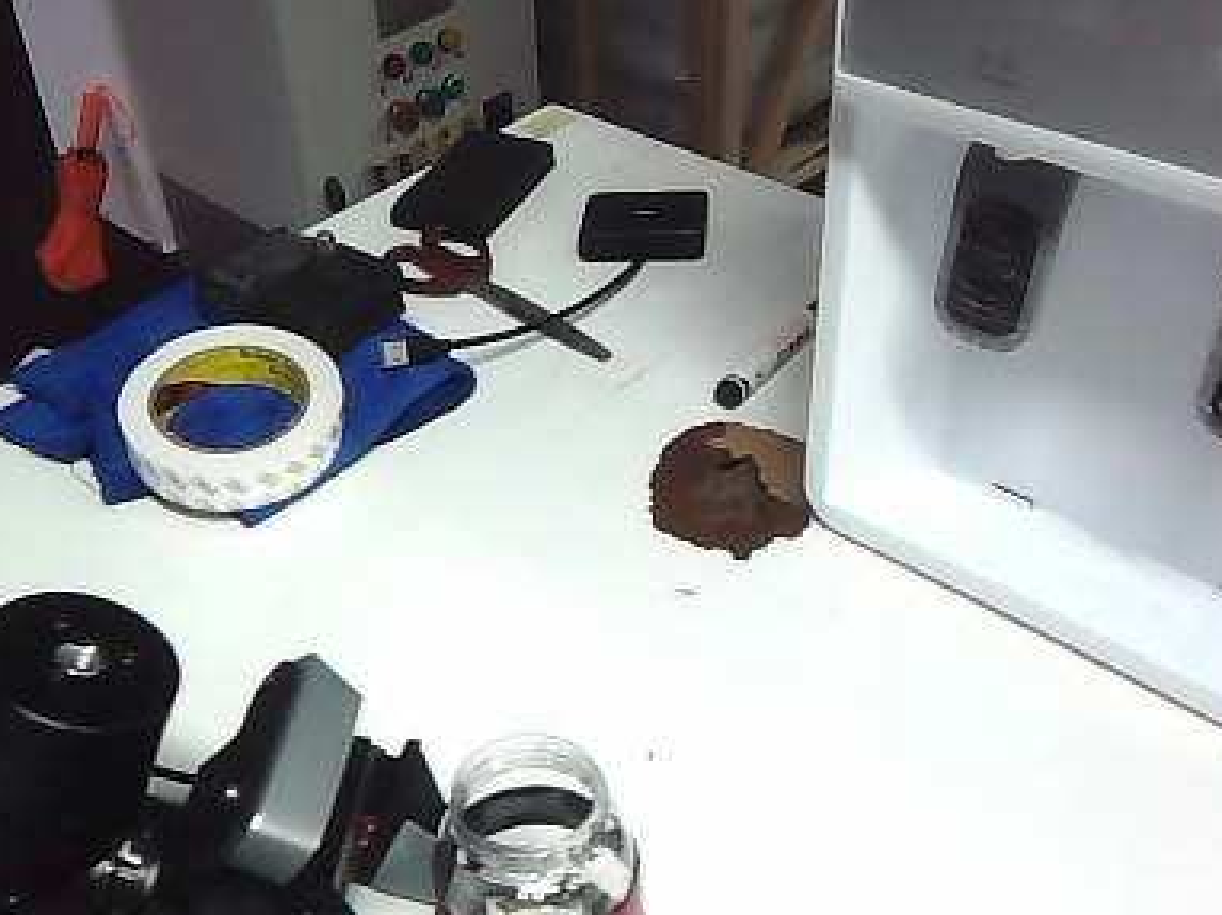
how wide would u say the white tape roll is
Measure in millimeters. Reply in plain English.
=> A grasp on the white tape roll requires a jaw opening of about 110 mm.
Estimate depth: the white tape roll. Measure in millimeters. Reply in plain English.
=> Seen from the camera, the white tape roll lies at a depth of 708 mm.
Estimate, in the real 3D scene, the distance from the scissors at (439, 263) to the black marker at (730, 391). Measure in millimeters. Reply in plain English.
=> Measured point to point, the scissors at (439, 263) and the black marker at (730, 391) are 221 mm apart.
